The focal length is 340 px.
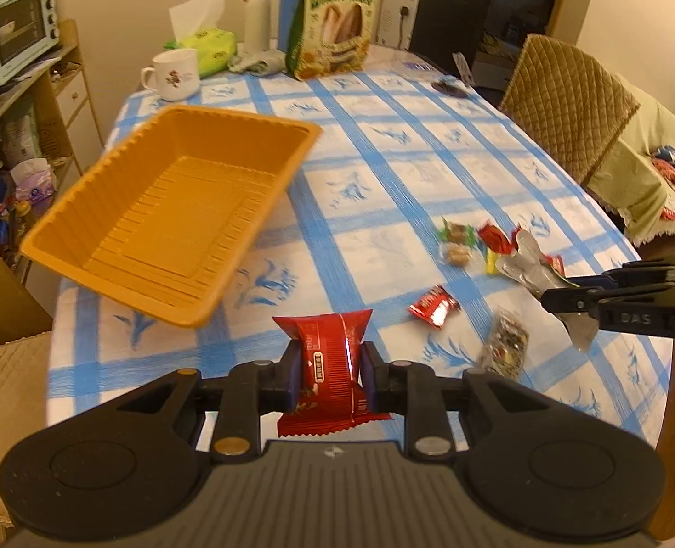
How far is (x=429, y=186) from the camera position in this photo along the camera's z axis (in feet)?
1.37

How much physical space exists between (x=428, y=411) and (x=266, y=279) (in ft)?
0.80

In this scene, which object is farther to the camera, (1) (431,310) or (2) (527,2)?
(2) (527,2)

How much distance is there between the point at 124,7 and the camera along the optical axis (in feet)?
2.50

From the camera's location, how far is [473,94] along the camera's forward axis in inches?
26.86

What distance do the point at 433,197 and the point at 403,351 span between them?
214 millimetres

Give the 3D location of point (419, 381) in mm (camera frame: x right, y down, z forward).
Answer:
(23, 30, 90)

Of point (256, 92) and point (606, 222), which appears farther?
point (256, 92)

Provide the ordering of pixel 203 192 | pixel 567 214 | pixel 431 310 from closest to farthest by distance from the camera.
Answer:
pixel 431 310, pixel 203 192, pixel 567 214

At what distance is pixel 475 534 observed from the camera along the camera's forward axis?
0.04 metres

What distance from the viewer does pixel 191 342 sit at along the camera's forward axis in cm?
25.4

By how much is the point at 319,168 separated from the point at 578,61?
935 mm

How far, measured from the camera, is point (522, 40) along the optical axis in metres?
3.22

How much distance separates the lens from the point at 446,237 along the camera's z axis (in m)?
0.35

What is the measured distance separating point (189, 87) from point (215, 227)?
352 mm

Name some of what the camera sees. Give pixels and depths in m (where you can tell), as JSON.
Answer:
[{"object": "clear packet", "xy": [503, 344]}, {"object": "tissue pack", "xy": [206, 50], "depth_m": 0.543}, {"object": "mug", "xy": [174, 75], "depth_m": 0.463}, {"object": "red snack packet", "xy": [328, 355], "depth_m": 0.140}, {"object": "white flask", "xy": [256, 17], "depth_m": 0.625}, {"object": "orange tray", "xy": [167, 213], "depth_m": 0.337}]

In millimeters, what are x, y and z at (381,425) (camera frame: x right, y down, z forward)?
(31, 108, 227)

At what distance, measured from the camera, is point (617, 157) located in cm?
136.7
